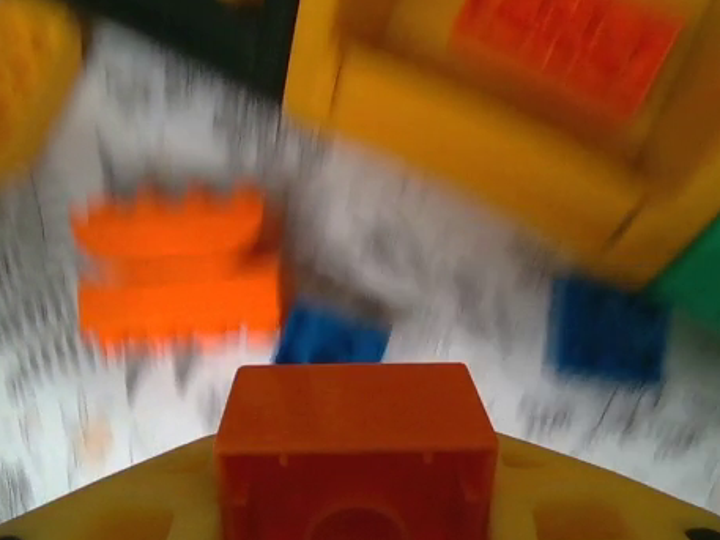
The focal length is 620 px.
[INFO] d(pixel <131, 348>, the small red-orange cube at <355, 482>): 17 centimeters.
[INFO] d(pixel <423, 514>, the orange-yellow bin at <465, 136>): 12 centimeters.
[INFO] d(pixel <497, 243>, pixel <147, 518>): 16 centimeters.
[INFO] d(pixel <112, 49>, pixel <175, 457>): 19 centimeters.
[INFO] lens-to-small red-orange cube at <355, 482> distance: 7 centimeters.
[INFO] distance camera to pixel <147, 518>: 7 centimeters.
